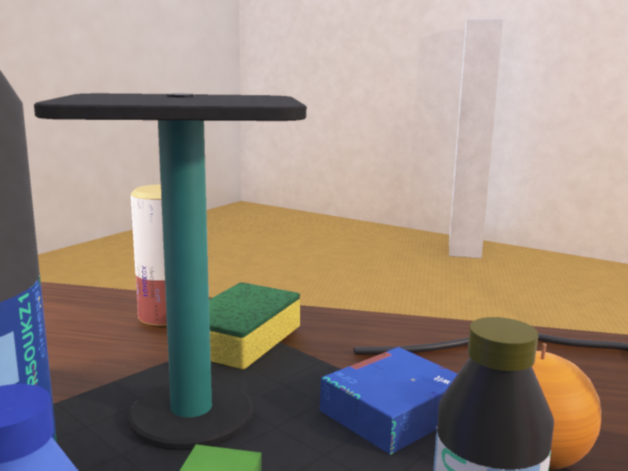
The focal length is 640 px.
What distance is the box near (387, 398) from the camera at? 44.2 cm.
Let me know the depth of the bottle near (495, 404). 28.1 cm.
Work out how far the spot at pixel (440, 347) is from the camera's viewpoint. 58.8 cm.
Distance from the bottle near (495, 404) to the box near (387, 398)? 16.8 cm.
